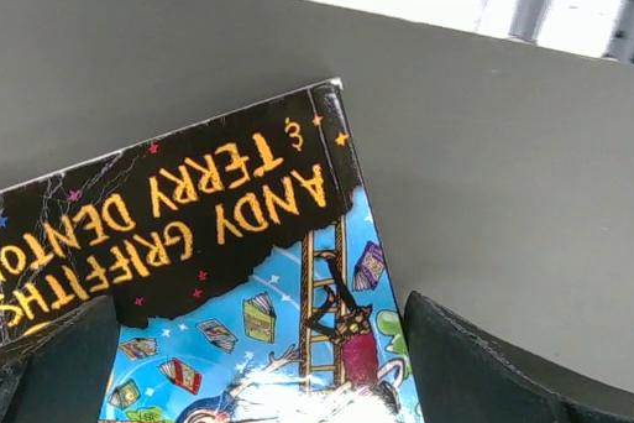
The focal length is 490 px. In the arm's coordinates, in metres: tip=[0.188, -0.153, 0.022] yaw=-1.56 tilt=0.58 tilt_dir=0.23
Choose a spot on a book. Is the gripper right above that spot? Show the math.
Book: at (258, 309)
Where the gripper would land: (262, 306)
Gap right in the image ≈ 0.000 m
Gap up in the image ≈ 0.003 m
Image right, in the arm's axes = (cos(yaw), sin(yaw)) = (cos(-1.56), sin(-1.56)) = (0.011, -1.000)
Image up, in the arm's axes = (-sin(yaw), cos(yaw)) = (1.000, 0.011)
Move = gap right × image right + gap up × image up = 0.000 × (0.011, -1.000) + 0.003 × (1.000, 0.011) = (0.003, 0.000) m
Target = tip + move = (0.188, -0.153) + (0.003, 0.000) = (0.191, -0.153) m
Distance to move = √(0.003² + 0.000²) = 0.003 m
Lined up (within 0.02 m)? 0.003 < 0.02, so yes
